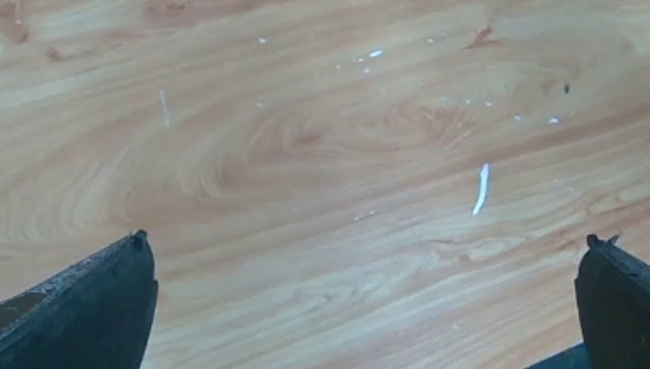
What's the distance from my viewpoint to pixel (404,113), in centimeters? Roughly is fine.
Roughly 45 cm from the viewpoint.

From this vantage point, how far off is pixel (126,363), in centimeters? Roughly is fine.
About 14 cm from the camera.

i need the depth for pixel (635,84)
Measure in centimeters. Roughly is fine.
It's about 49 cm away.

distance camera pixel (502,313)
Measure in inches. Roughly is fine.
Estimated at 17 in.

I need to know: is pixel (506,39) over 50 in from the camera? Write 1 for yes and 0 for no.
0

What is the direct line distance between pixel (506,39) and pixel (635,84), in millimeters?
roughly 100 mm

